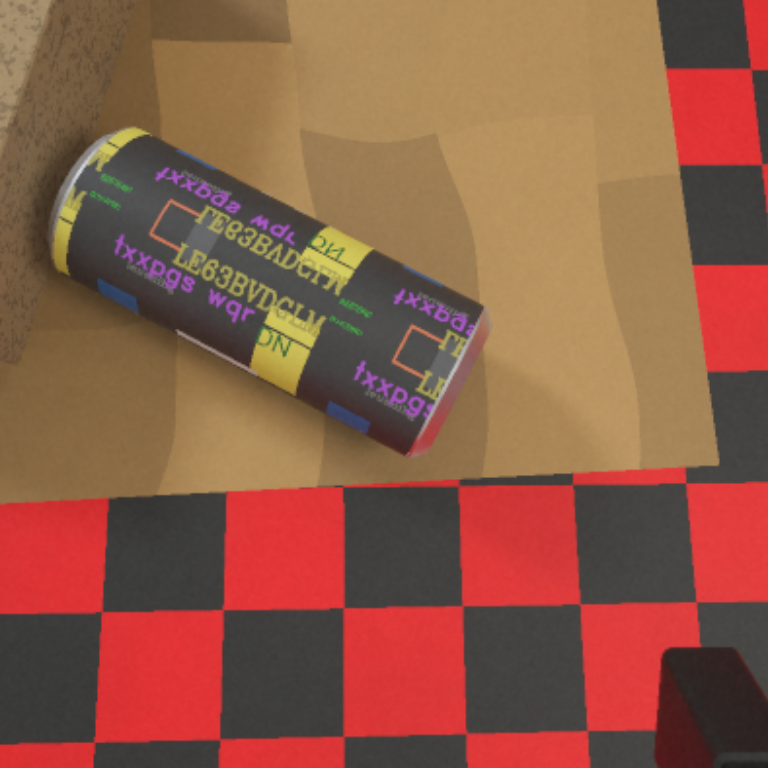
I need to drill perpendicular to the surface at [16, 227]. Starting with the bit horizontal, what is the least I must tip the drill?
0°
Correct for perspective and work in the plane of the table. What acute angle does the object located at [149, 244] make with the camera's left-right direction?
28°
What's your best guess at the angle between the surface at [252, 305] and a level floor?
26°
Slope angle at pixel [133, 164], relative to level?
22°
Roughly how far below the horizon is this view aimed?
80°
